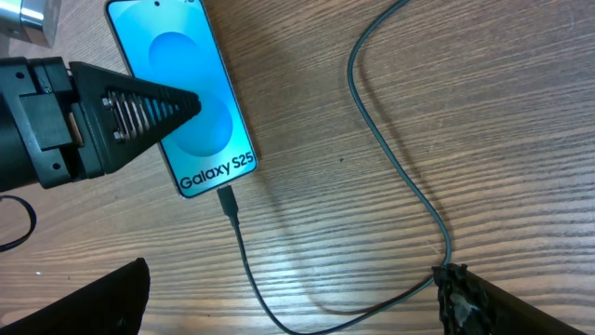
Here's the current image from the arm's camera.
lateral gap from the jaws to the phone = left by 95 mm
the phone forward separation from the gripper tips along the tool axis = 161 mm
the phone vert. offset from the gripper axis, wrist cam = up by 70 mm
